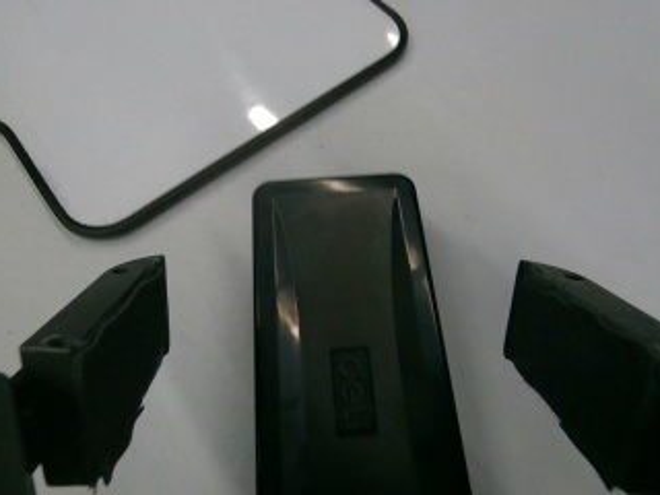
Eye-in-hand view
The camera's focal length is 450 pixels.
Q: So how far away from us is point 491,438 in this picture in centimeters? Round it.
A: The depth is 13 cm.
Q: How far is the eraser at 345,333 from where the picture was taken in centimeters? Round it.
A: Estimated at 12 cm.
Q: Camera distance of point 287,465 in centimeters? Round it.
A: Roughly 10 cm.
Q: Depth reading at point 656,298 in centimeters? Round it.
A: 16 cm from the camera.
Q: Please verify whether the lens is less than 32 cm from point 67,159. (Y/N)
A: Y.
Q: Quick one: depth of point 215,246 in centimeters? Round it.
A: About 15 cm.
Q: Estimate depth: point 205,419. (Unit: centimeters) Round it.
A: It's roughly 13 cm from the lens.
